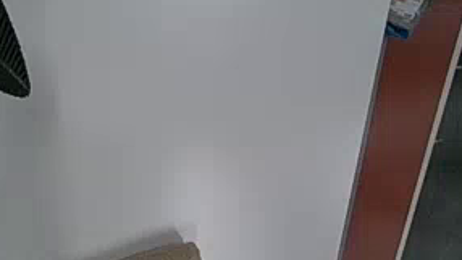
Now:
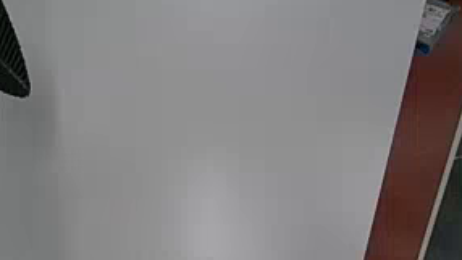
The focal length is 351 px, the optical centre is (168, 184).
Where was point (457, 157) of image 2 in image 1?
[437, 140]
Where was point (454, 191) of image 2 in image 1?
[435, 173]
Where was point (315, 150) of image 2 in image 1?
[289, 128]
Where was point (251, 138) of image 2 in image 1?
[224, 115]
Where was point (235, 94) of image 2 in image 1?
[206, 72]
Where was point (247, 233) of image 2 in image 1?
[225, 210]
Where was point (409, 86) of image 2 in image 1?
[390, 71]
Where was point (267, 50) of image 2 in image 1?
[237, 28]
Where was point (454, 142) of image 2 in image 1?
[434, 126]
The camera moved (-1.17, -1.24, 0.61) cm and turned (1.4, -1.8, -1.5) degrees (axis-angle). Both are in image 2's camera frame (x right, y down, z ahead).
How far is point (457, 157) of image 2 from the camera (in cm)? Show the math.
Same point in image 1: (437, 140)
Lens distortion: too large to triangulate
Depth by eye ≈ 248.8 cm
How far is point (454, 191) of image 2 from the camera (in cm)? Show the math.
Same point in image 1: (435, 173)
Lens distortion: too large to triangulate
Depth by eye ≈ 263.3 cm
